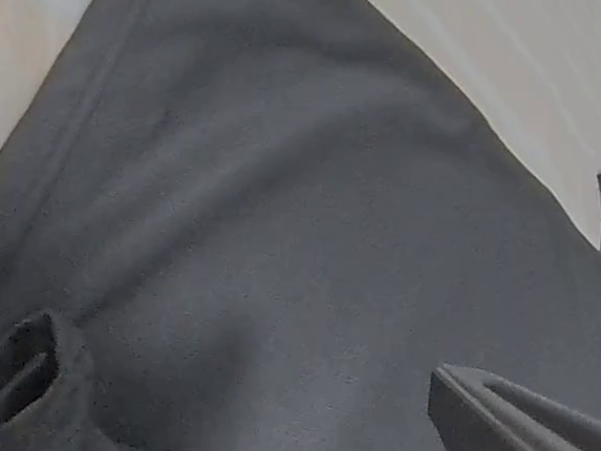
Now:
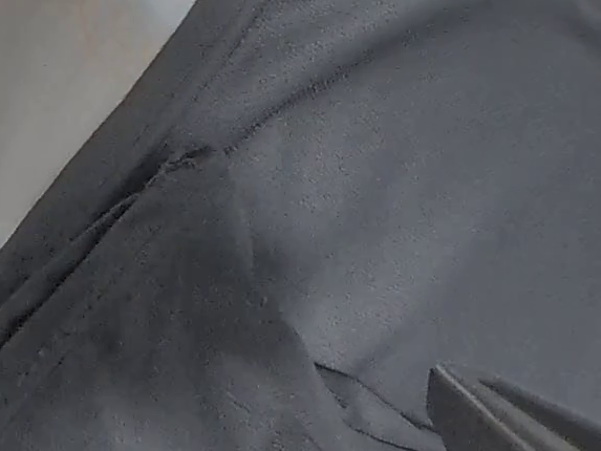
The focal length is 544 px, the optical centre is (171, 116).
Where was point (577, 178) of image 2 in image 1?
[469, 299]
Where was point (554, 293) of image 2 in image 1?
hidden
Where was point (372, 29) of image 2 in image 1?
[177, 216]
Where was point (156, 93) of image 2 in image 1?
out of view
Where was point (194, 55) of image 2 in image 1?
out of view
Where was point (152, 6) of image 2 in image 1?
out of view
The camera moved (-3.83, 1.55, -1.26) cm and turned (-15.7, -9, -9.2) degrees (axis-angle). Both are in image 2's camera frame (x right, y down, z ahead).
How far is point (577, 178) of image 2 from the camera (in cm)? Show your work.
Same point in image 1: (469, 299)
Lens distortion: too large to triangulate
Estimated depth ≈ 22.0 cm
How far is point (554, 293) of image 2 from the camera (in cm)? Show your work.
Same point in image 1: hidden, so can't triangulate
Estimated depth ≈ 21.1 cm
